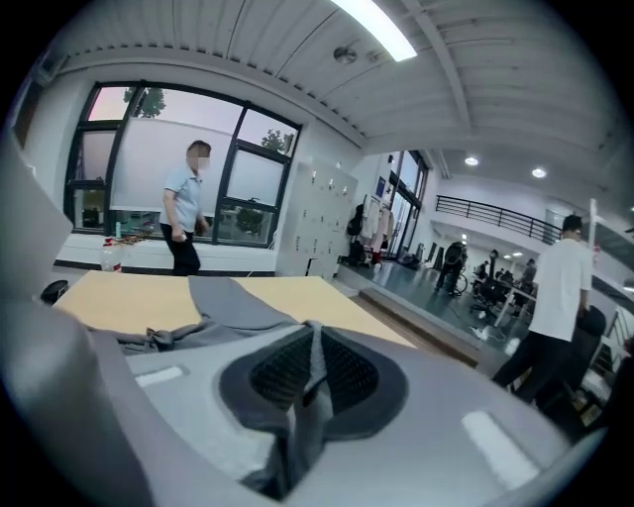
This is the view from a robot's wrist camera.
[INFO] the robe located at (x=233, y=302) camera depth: 38.4 centimetres.
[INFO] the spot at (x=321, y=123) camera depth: 200.5 centimetres.
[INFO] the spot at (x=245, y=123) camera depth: 163.8 centimetres.
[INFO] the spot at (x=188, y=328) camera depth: 23.3 centimetres.
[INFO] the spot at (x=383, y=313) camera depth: 183.7 centimetres.
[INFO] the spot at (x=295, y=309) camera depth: 46.0 centimetres.
